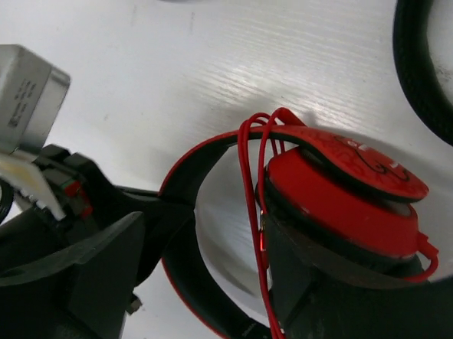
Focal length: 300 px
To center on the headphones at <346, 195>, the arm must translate right.
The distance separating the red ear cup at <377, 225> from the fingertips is 79 mm.
